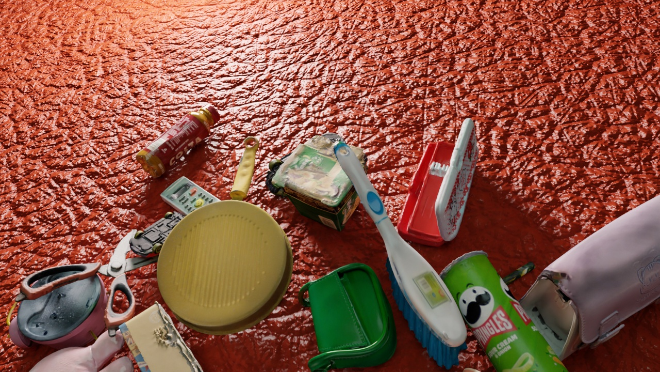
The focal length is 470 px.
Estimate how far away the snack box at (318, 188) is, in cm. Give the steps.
Edges: (332, 132), (332, 228)
Real size parallel to the image plane ≈ 15.0 cm
Size in the image = 228 - 132 = 96 px
Depth = focal length * real size / size in the image = 470 * 15.0 / 96 = 73.4 cm
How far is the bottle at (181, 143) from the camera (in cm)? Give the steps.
Edges: (143, 169), (217, 110)
Real size parallel to the image plane ≈ 17.9 cm
Size in the image = sqrt((217 - 143)^2 + (169 - 110)^2) = 95 px
Depth = focal length * real size / size in the image = 470 * 17.9 / 95 = 88.6 cm
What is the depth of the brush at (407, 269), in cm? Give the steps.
Edges: (334, 145), (457, 361)
Real size parallel to the image plane ≈ 32.7 cm
Size in the image = sqrt((457 - 334)^2 + (361 - 145)^2) = 249 px
Depth = focal length * real size / size in the image = 470 * 32.7 / 249 = 61.7 cm
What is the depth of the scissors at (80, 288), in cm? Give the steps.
Edges: (10, 324), (157, 260)
Real size parallel to the image plane ≈ 23.1 cm
Size in the image = sqrt((157 - 10)^2 + (324 - 260)^2) = 160 px
Depth = focal length * real size / size in the image = 470 * 23.1 / 160 = 67.9 cm
